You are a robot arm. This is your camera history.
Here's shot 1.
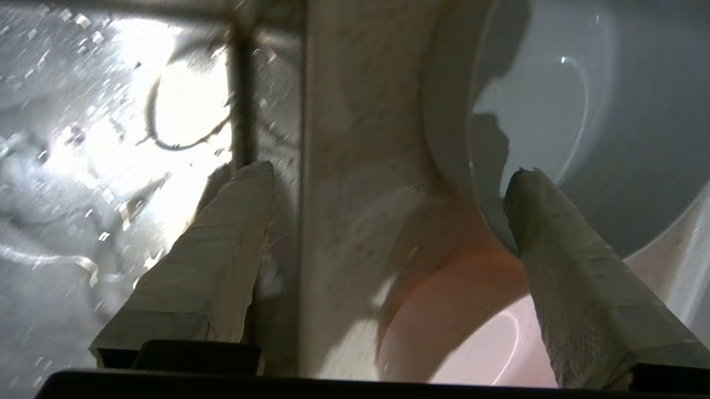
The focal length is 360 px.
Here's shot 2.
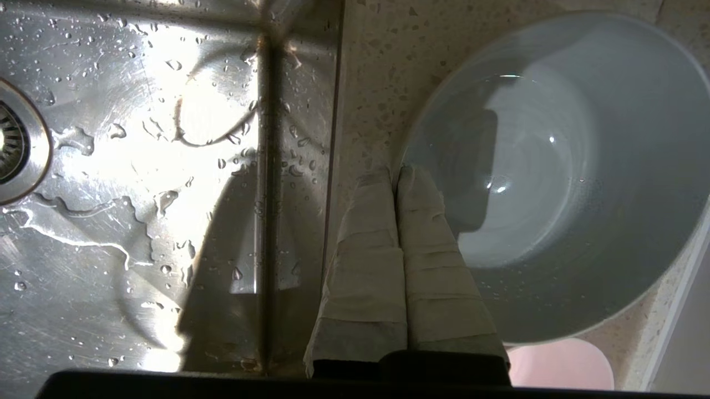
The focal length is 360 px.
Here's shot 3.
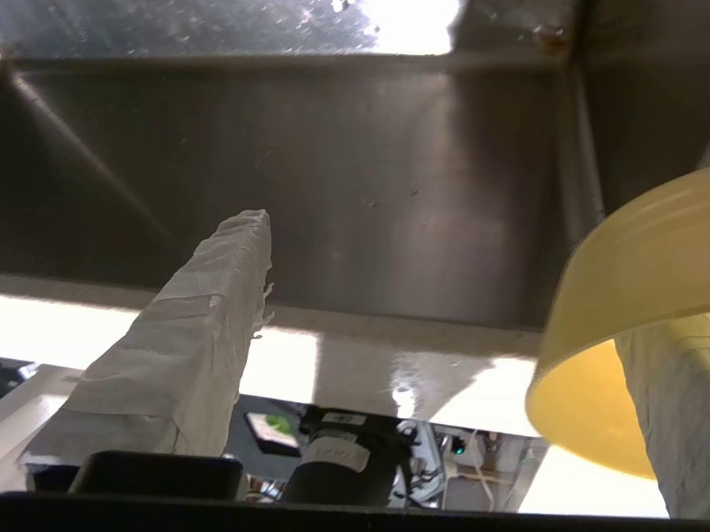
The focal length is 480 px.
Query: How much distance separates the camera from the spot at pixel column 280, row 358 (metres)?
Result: 0.275
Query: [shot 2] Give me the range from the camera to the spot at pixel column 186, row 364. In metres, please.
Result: 0.389
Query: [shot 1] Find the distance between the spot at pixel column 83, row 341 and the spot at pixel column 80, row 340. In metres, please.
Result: 0.002
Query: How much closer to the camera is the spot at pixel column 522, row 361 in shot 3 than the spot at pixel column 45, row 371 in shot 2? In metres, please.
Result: 0.134
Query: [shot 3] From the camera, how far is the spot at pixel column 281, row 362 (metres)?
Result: 0.278
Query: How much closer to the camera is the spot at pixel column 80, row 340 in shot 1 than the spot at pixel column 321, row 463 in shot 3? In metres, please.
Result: 0.074
